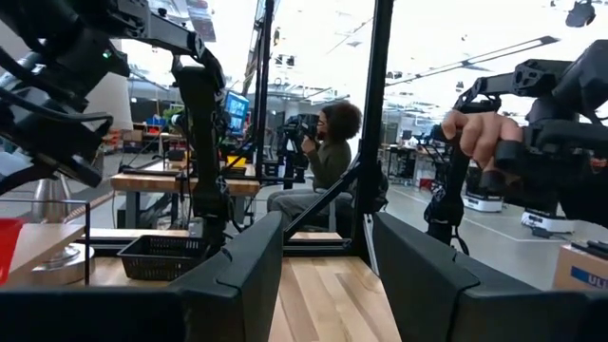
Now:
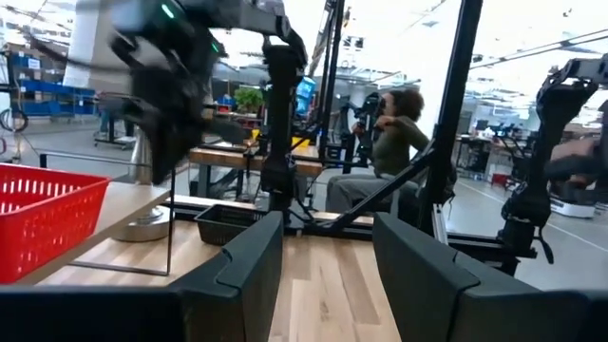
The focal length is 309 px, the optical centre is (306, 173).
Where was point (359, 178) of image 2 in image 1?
[297, 193]
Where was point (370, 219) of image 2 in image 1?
[308, 234]
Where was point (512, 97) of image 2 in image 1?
[429, 109]
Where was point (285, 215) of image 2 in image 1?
[222, 238]
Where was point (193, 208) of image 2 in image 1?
[116, 242]
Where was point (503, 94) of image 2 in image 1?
[422, 106]
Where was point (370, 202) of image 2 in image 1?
[307, 216]
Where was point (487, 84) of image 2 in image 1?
[408, 97]
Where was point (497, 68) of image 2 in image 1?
[414, 84]
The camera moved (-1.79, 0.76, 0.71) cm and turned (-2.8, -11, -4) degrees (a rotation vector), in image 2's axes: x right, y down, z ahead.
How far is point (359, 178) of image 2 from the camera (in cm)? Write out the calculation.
Same point in image 1: (297, 193)
Lens distortion: small
Without the rotation = (297, 193) rotated by (2.8, 11, 4) degrees = (356, 179)
Shift in x = 356 − 359 = -3 px, too small to triangulate
Estimated depth ≈ 218.9 cm
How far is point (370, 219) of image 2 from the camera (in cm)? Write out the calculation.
Same point in image 1: (308, 234)
Lens distortion: small
Without the rotation = (308, 234) rotated by (2.8, 11, 4) degrees = (364, 221)
Shift in x = 364 − 370 = -6 px, too small to triangulate
Estimated depth ≈ 86.5 cm
